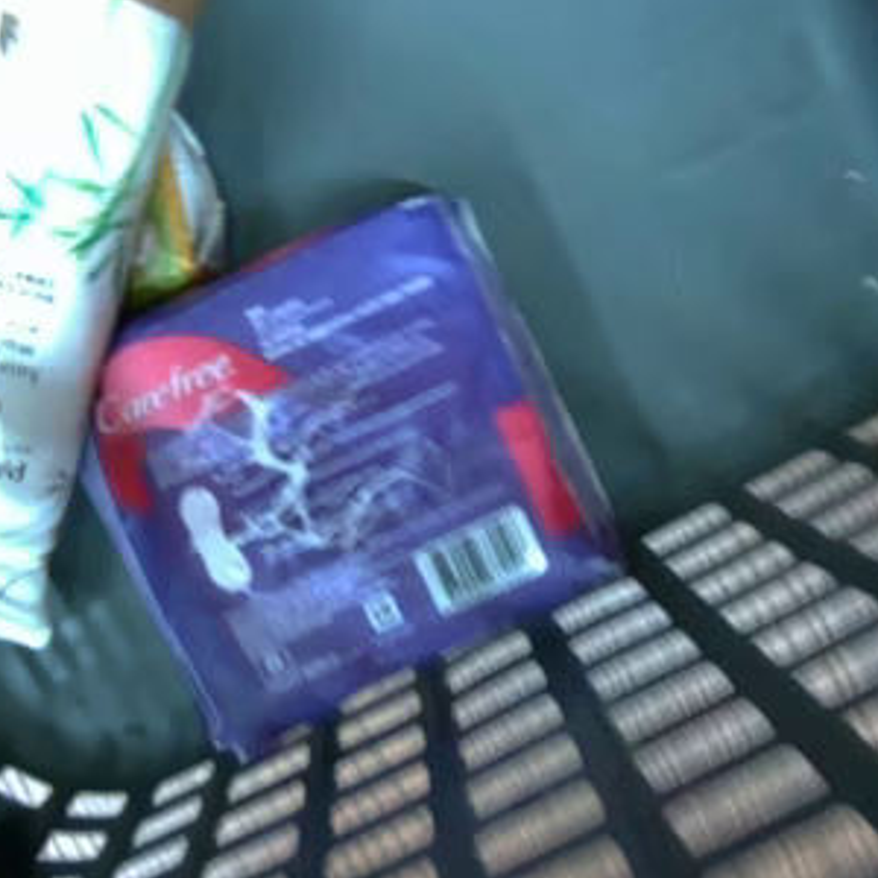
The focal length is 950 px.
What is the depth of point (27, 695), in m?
0.31
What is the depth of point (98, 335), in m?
0.25
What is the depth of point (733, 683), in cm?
20.0
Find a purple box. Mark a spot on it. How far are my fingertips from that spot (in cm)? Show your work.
Where the fingertips would meet: pixel (446, 857), depth: about 9.5 cm
Purple box: pixel (343, 487), depth: about 25.6 cm
Forward = object depth - fingertip depth = 25.6 - 9.5 = 16.1 cm
Right of the fingertips: about -2.9 cm
Down from the fingertips: about -4.3 cm
Total distance = sqrt(forward^2 + right^2 + down^2) = sqrt(16.1^2 + (-2.9)^2 + (-4.3)^2) = 16.9 cm
